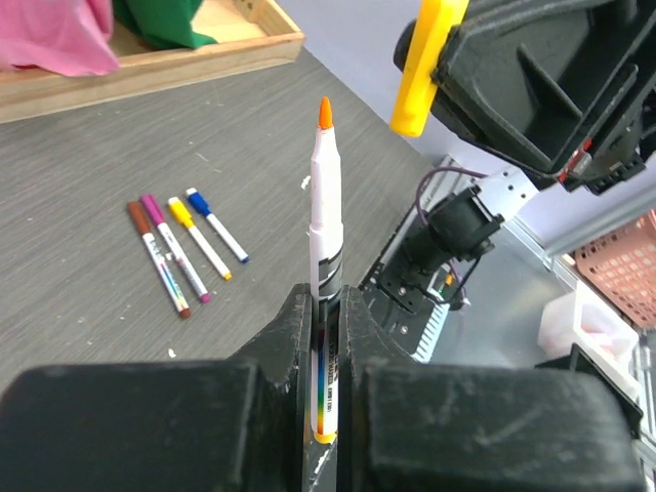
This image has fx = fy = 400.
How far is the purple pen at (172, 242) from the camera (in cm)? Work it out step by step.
Physical size ≈ 13.9 cm
Edge pixels: (145, 194), (206, 301)
Apparent size = √((206 - 145)² + (301 - 194)²) = 123 px
Distance from the camera = focal length · physical size / apparent size = 400 · 13.9 / 123 = 45.2 cm
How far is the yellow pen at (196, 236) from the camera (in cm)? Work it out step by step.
Physical size ≈ 11.3 cm
Edge pixels: (170, 198), (226, 279)
Apparent size = √((226 - 170)² + (279 - 198)²) = 98 px
Distance from the camera = focal length · physical size / apparent size = 400 · 11.3 / 98 = 46.1 cm
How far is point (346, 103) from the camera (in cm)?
75.0
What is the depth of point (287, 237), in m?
0.53
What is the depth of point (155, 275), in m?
0.41
